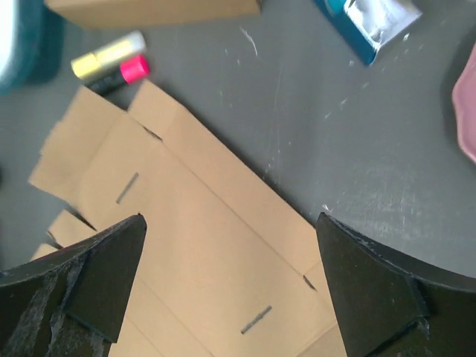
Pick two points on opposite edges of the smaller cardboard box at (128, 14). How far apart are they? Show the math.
Actual size ≈ 24.3 cm
Endpoints: (59, 14), (248, 14)
Size in pixels = 248 - 59 = 189 px
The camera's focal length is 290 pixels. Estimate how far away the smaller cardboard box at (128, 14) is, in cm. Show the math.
Depth = focal length × actual size / size in pixels = 290 × 24.3 / 189 = 37.3 cm
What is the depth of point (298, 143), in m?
0.343
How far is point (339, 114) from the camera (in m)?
0.327
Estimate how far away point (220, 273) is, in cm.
39.0
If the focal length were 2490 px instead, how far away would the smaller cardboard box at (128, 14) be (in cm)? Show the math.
Depth = focal length × actual size / size in pixels = 2490 × 24.3 / 189 = 320.1 cm
